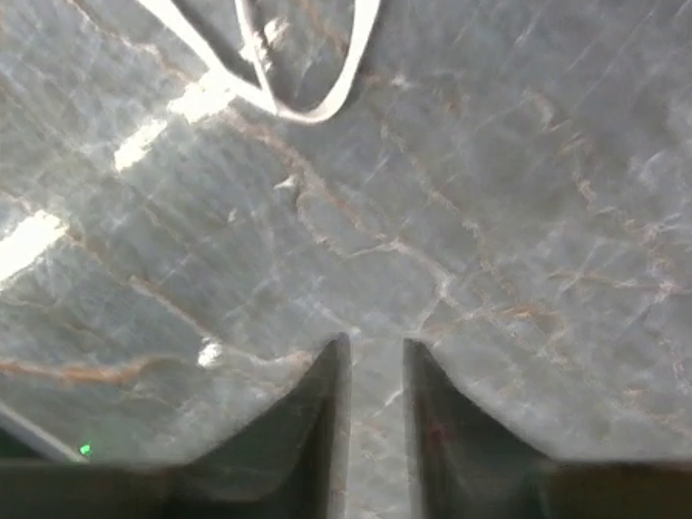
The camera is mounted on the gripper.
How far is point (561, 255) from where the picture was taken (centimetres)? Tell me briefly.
Depth: 20.3 centimeters.
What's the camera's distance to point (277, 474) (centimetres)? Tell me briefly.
Approximately 7.2 centimeters.
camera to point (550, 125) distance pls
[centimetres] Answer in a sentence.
I'd estimate 17.8 centimeters.
